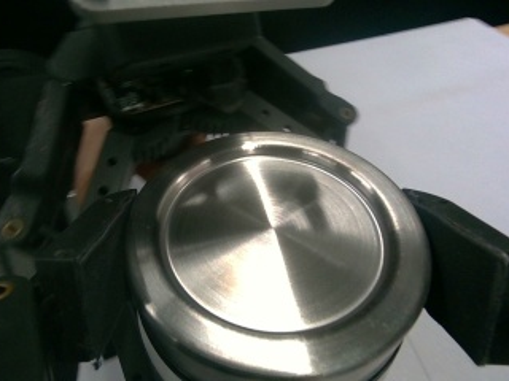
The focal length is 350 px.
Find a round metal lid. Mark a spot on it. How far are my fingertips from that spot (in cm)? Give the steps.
Where the fingertips would meet: pixel (263, 210), depth: about 11.2 cm
Round metal lid: pixel (280, 254), depth: about 7.4 cm
Forward = object depth - fingertip depth = 7.4 - 11.2 = -3.8 cm
Right of the fingertips: about 0.1 cm
Down from the fingertips: about 0.7 cm
Straight-line distance = sqrt(forward^2 + right^2 + down^2) = sqrt((-3.8)^2 + 0.1^2 + 0.7^2) = 3.9 cm
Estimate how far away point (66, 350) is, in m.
0.065
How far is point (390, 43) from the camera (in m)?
0.449
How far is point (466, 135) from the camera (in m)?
0.316
